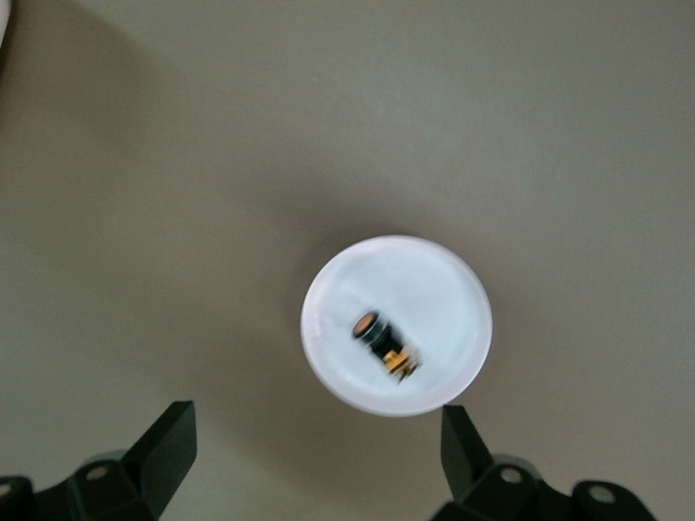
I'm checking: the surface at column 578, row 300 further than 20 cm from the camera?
yes
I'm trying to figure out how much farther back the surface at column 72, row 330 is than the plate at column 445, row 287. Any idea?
The surface at column 72, row 330 sits 7.7 cm further back.
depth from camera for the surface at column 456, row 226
Approximately 39.9 cm.
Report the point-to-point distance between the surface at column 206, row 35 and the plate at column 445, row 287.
It comes to 33.0 cm.
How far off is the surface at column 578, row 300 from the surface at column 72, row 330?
Around 54.5 cm.
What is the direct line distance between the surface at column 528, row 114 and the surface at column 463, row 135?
About 5.9 cm apart.
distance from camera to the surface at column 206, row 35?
39.4 cm from the camera.
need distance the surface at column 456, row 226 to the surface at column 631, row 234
Just about 15.7 cm.
